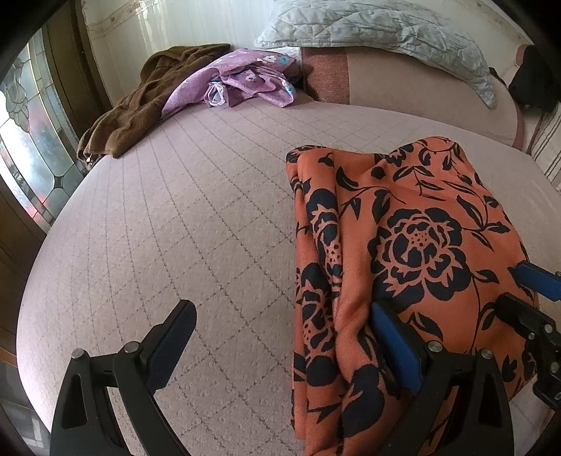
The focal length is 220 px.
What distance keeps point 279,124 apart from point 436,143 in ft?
0.796

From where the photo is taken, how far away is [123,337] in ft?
0.440

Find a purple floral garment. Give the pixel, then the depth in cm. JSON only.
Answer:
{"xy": [241, 77], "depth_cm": 32.1}

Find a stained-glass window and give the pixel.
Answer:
(28,139)

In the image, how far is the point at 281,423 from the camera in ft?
0.321

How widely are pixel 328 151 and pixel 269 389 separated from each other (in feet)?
0.587

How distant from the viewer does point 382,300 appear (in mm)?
100

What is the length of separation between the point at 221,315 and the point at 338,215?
0.106 metres

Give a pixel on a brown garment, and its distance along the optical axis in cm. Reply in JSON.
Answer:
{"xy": [139, 102], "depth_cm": 34.3}

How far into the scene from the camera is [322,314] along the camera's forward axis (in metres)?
0.104

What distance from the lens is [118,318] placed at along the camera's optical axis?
0.144 metres

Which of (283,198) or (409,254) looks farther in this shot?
(283,198)

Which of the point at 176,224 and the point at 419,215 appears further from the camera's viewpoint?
the point at 176,224

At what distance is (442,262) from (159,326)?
151mm

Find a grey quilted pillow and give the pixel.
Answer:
(378, 32)

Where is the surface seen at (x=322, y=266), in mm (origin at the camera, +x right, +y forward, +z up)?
(24, 119, -15)

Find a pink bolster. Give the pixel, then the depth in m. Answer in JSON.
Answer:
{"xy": [421, 88], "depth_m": 0.337}

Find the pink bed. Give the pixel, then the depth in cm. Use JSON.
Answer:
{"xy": [193, 218], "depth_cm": 20.7}

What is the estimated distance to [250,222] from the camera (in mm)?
196

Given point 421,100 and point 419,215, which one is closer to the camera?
point 419,215

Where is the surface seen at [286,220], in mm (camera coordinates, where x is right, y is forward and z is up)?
(6, 194, 18)

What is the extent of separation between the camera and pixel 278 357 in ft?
0.412

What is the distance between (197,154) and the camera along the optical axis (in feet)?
0.940
